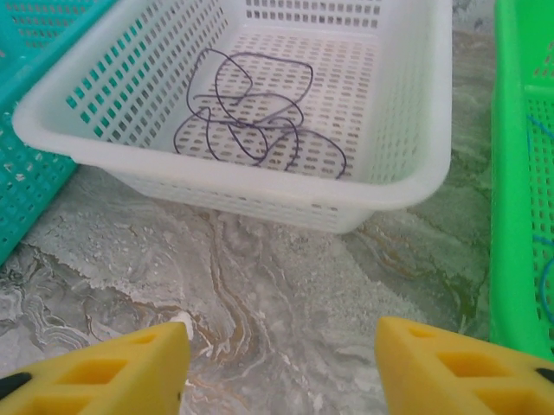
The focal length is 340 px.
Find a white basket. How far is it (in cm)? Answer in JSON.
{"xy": [379, 54], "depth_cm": 38.4}
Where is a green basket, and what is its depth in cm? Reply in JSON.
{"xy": [522, 254], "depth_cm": 14.6}
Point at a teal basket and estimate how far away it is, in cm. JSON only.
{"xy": [33, 42], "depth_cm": 41.8}
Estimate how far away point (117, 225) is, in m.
0.287
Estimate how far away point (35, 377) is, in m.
0.064
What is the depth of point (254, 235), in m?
0.273
